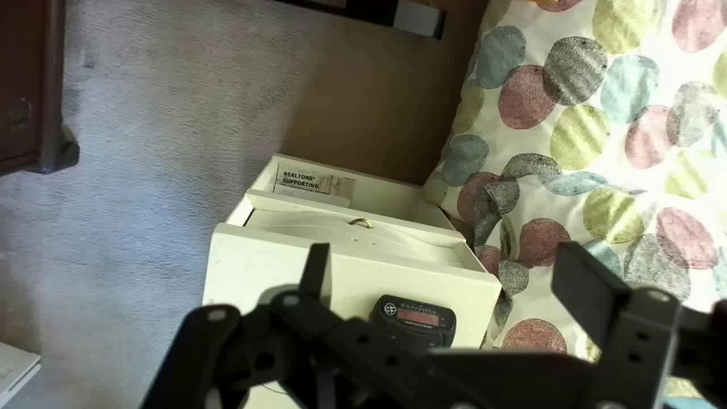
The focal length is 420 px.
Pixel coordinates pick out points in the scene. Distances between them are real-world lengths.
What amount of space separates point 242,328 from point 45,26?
4.116ft

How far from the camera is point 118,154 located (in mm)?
1229

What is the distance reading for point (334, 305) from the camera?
65.5 cm

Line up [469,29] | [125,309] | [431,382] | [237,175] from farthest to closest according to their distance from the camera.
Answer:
[125,309]
[237,175]
[469,29]
[431,382]

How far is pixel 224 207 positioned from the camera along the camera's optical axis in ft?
4.25

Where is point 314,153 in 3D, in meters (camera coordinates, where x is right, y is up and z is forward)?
(-0.154, 0.163, 1.264)

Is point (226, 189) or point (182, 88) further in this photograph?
point (226, 189)

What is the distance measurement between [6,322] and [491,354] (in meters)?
1.77

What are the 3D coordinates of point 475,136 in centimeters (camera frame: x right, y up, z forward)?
(25.7, 16.6, 97.7)

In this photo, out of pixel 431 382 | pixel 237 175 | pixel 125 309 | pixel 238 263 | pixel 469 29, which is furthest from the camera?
pixel 125 309

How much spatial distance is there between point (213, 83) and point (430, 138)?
651mm

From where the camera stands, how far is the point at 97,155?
1.23 meters

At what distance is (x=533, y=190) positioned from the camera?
881 millimetres

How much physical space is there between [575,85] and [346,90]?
61.0cm

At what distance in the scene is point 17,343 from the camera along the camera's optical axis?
138.4cm

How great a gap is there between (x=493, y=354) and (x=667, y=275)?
2.724 ft

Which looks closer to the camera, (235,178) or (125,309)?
(235,178)

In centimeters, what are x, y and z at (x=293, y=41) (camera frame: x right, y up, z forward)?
(-20.1, 46.7, 117.1)

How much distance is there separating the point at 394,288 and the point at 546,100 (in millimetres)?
546

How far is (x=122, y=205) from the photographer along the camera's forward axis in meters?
1.27

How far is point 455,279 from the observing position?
65.7 cm

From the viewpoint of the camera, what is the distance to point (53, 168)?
1126mm
